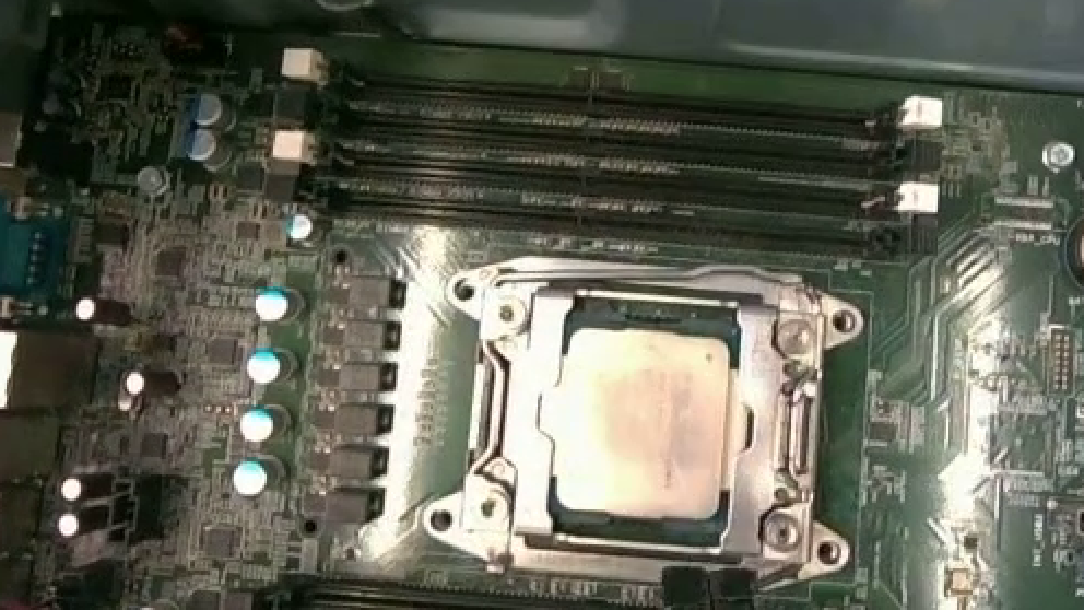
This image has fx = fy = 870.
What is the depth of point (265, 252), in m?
0.216
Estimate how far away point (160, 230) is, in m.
0.216
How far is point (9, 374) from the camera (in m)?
0.184
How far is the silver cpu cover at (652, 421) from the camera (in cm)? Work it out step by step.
Actual size ≈ 8.2 cm
Edges: (472, 411), (817, 431)
Size in the image = √((817 - 472)² + (431 - 411)²) = 346 px
Depth = focal length × actual size / size in the image = 870 × 8.2 / 346 = 20.6 cm
